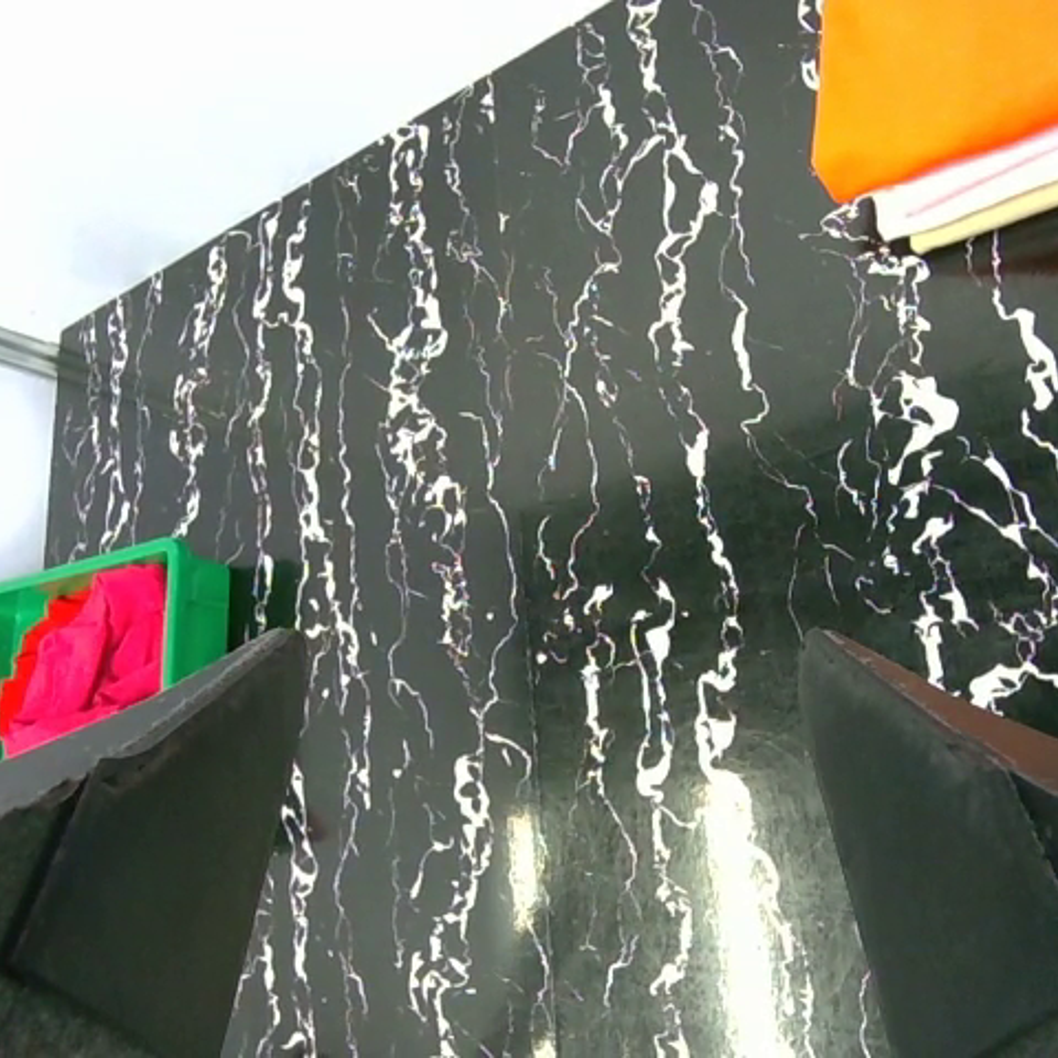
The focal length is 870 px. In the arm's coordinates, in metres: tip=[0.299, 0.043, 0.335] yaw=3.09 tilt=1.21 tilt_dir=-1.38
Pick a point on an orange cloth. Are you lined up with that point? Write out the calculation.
Orange cloth: pixel (931, 82)
Where the gripper would land if lowered straight down: (921, 725)
Offset right in the image ≈ 0.052 m
Offset up in the image ≈ 0.285 m
Image right, in the arm's axes = (cos(yaw), sin(yaw)) = (cos(3.09), sin(3.09)) = (-0.999, 0.052)
Image up, in the arm's axes = (-sin(yaw), cos(yaw)) = (-0.052, -0.999)
Move = offset right · image right + offset up · image up = 0.052 · (-0.999, 0.052) + 0.285 · (-0.052, -0.999) = (-0.067, -0.282) m
Target = tip + move = (0.299, 0.043) + (-0.067, -0.282) = (0.232, -0.239) m
Length of the move = √((-0.067)² + (-0.282)²) = 0.290 m
Lined up (within 0.02 m)? 0.290 ≥ 0.02, so no
